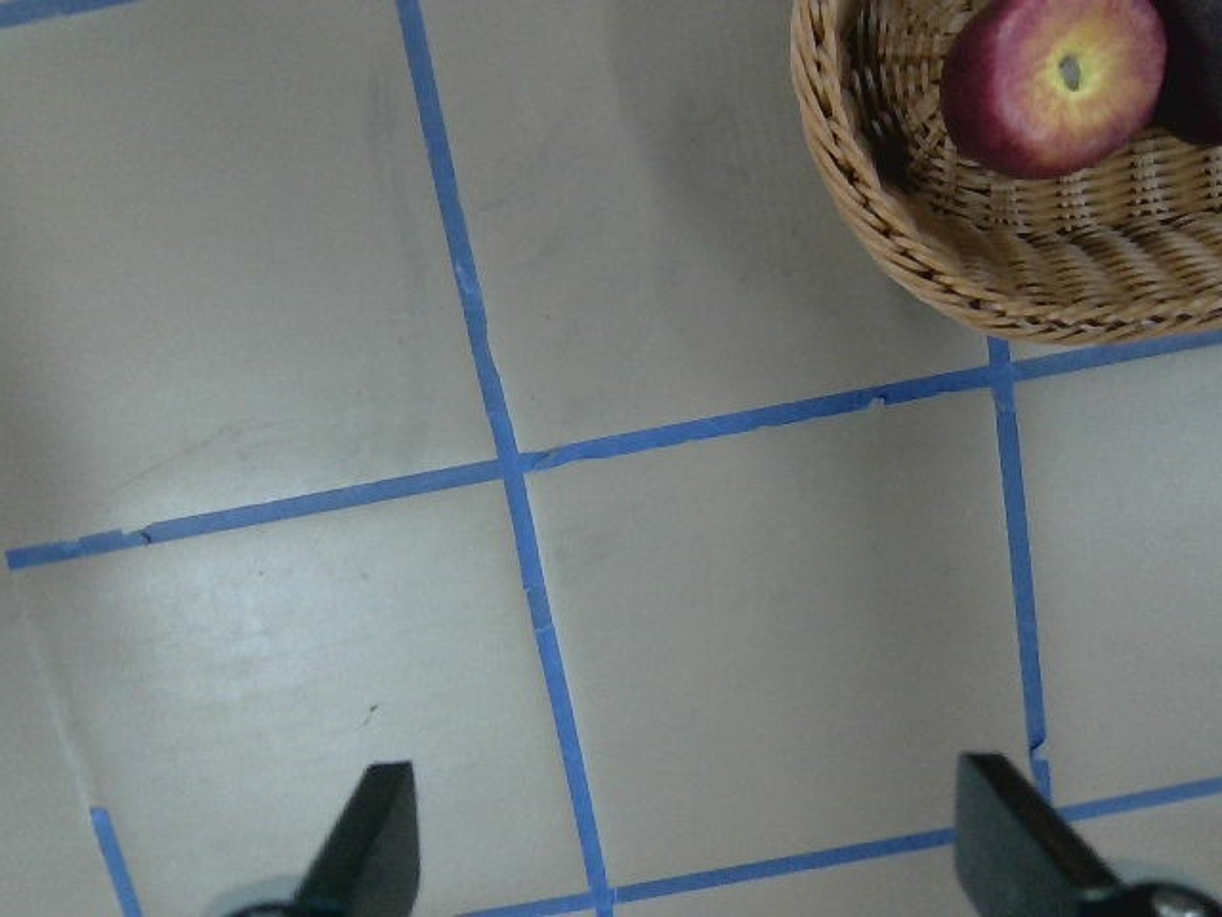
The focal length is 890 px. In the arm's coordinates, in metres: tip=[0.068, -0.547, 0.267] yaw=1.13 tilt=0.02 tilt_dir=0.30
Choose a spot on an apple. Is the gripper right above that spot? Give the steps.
Apple: pixel (1051, 81)
Where the gripper would land: (633, 509)
Offset right in the image ~ 0.152 m
Offset up in the image ~ 0.169 m
Image right, in the arm's axes = (cos(yaw), sin(yaw)) = (cos(1.13), sin(1.13)) = (0.427, 0.904)
Image up, in the arm's axes = (-sin(yaw), cos(yaw)) = (-0.904, 0.427)
Move = offset right * image right + offset up * image up = 0.152 * (0.427, 0.904) + 0.169 * (-0.904, 0.427) = (-0.088, 0.210) m
New position = tip + move = (0.068, -0.547) + (-0.088, 0.210) = (-0.020, -0.337) m
Length of the move = sqrt((-0.088)**2 + 0.210**2) = 0.228 m
Lined up (within 0.02 m)? 0.228 >= 0.02, so no
